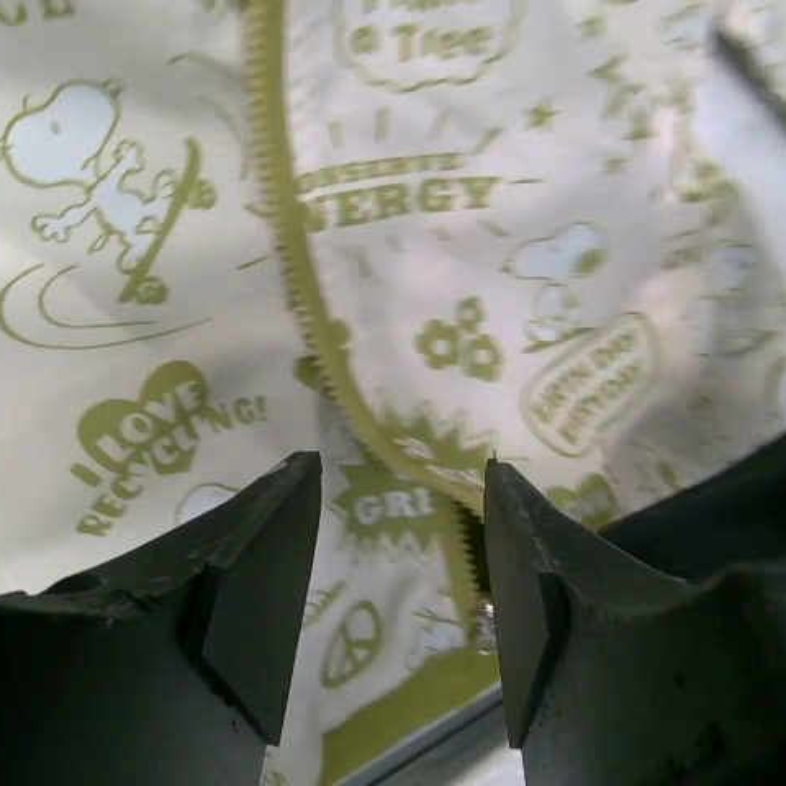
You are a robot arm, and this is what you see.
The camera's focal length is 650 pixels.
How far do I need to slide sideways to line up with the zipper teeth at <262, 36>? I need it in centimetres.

Something like 3.8 centimetres to the left.

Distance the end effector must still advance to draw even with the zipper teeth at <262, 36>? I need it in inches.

4.0 inches forward.

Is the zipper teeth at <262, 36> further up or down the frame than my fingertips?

In the frame, the zipper teeth at <262, 36> appears further up.

